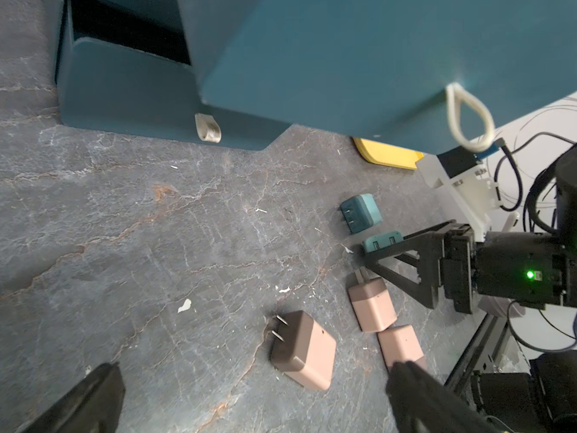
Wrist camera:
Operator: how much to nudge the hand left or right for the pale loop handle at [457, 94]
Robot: right: 7.0 centimetres
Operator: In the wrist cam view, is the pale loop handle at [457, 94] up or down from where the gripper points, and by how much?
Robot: up: 7.7 centimetres
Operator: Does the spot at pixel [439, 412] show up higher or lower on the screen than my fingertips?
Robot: lower
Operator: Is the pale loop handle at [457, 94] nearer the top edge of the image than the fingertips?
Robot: yes
